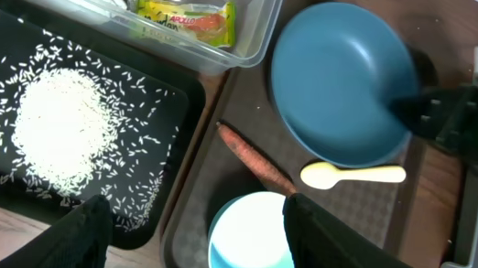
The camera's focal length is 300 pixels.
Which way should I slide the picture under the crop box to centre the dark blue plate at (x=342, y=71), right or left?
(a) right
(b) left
b

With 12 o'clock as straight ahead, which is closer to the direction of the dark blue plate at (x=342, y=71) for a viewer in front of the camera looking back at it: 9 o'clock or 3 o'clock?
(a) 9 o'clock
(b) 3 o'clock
a

